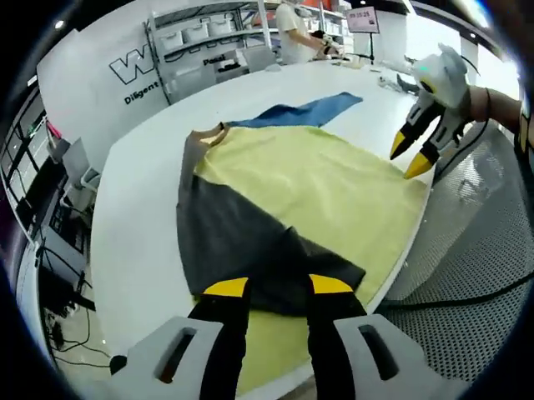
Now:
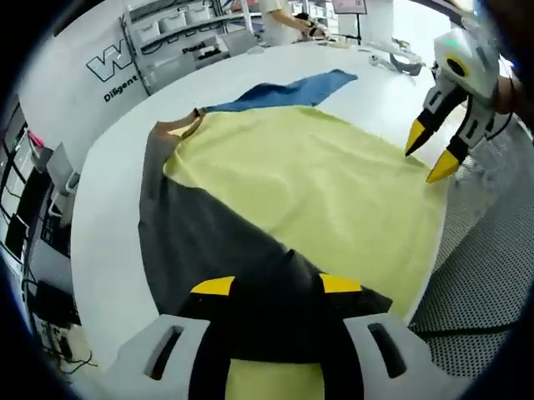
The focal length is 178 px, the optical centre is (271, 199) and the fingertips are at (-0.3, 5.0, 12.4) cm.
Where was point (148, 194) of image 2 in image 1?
[184, 186]
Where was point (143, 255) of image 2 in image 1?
[178, 228]
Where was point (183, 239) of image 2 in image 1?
[211, 219]
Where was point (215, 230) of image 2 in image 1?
[237, 213]
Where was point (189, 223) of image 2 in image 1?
[217, 208]
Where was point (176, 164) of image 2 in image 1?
[205, 166]
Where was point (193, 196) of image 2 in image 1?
[220, 190]
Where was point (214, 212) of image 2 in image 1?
[237, 201]
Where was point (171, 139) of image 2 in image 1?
[203, 146]
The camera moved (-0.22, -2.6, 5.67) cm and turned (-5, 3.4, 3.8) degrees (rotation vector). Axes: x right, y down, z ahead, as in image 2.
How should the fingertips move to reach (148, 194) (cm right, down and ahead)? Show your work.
Match in image 1: (184, 186)
Lens distortion: too large to triangulate
Depth by eye ≈ 17.8 cm
Right of the camera ≈ -14.9 cm
Down from the camera ≈ -0.6 cm
Offset = (right, down, depth) - fingertips = (-14.9, -0.6, 17.8) - (-0.3, 5.0, 12.4) = (-14.6, -5.6, 5.4) cm
Would the fingertips close on that exact spot? no
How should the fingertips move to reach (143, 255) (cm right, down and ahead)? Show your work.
Match in image 1: (178, 228)
Lens distortion: too large to triangulate
Depth by eye ≈ 14.4 cm
Right of the camera ≈ -13.4 cm
Down from the camera ≈ 5.9 cm
Offset = (right, down, depth) - fingertips = (-13.4, 5.9, 14.4) - (-0.3, 5.0, 12.4) = (-13.1, 0.9, 2.0) cm
Would the fingertips close on that exact spot? no
